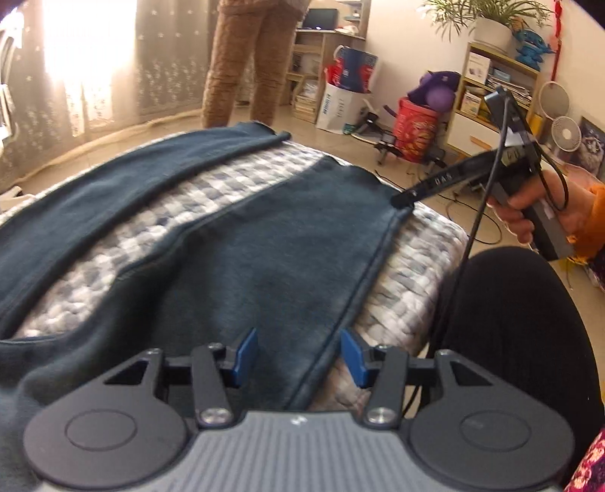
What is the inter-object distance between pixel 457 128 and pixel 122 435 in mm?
1587

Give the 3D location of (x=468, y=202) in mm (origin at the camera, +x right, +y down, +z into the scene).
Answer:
(900, -339, 1259)

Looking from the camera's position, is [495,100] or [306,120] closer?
[495,100]

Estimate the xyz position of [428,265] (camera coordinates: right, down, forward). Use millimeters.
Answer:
(121, -1, 241)

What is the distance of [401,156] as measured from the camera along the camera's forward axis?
1.47 meters

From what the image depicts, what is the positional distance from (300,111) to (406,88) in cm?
79.6

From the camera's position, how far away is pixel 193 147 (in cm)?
37.8

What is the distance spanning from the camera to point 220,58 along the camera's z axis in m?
0.94

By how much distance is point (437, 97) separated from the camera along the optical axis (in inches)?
46.19

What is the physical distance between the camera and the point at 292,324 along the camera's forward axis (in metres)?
0.18

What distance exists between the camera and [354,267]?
8.77 inches

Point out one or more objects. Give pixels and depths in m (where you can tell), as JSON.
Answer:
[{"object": "black-clad knee", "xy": [510, 321]}, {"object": "red bucket", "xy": [416, 128], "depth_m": 1.344}]

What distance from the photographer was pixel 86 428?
0.04 metres

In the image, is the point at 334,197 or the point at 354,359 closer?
the point at 354,359

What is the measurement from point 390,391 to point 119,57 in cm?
213.9

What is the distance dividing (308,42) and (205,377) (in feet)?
8.17

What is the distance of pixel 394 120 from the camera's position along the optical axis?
157.0 centimetres

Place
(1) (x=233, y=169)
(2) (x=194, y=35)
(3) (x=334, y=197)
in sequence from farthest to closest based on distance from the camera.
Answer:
(2) (x=194, y=35), (1) (x=233, y=169), (3) (x=334, y=197)
